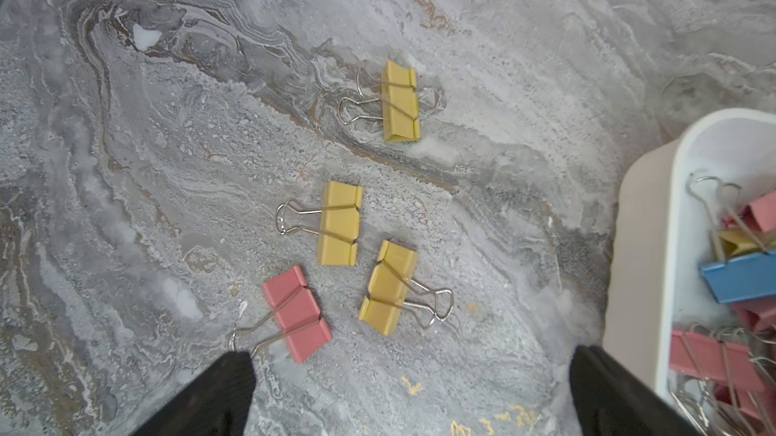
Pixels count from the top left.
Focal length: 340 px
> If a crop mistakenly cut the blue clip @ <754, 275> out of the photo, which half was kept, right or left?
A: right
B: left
B: left
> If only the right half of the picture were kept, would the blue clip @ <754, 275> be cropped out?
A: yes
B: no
B: no
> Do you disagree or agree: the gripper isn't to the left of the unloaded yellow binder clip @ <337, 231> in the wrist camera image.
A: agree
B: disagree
A: agree
